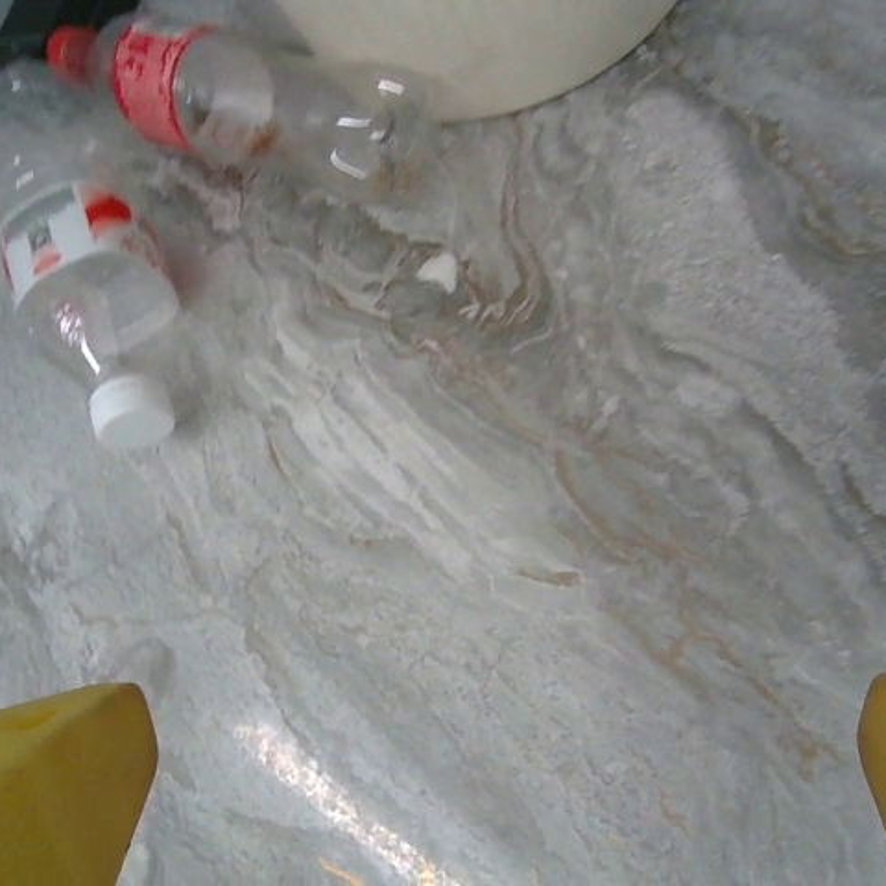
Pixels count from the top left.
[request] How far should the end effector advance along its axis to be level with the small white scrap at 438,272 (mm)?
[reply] 263
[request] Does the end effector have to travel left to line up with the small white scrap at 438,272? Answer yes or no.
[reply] Yes.
